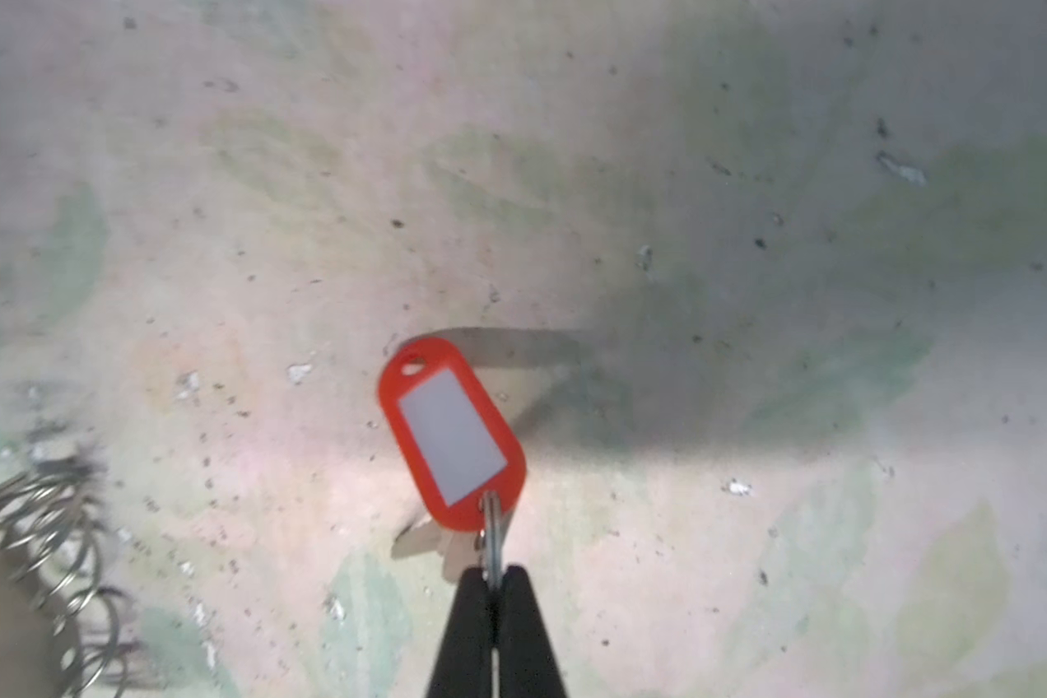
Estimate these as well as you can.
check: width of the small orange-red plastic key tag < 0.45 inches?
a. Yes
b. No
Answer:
b. No
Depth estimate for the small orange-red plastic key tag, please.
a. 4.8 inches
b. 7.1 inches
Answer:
a. 4.8 inches
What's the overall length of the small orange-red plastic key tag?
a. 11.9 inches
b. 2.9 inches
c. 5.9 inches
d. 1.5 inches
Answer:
d. 1.5 inches
